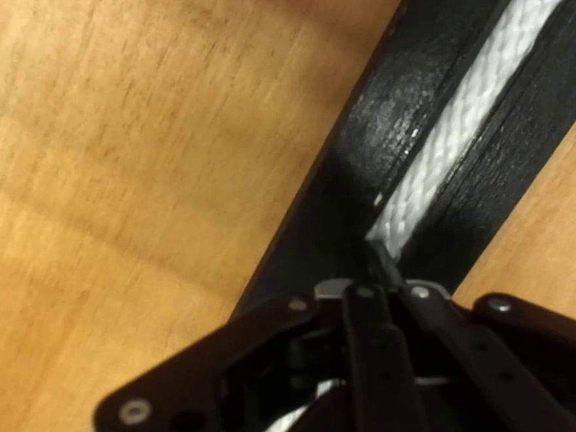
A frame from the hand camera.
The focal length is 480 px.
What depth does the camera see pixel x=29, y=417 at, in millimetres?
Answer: 258
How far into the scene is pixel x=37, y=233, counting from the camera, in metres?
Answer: 0.224
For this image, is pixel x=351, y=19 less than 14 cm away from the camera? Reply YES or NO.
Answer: NO
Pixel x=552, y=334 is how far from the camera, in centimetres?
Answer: 10.9
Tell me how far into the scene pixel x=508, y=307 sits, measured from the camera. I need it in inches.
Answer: 4.7
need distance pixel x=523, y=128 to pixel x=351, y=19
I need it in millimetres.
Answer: 83
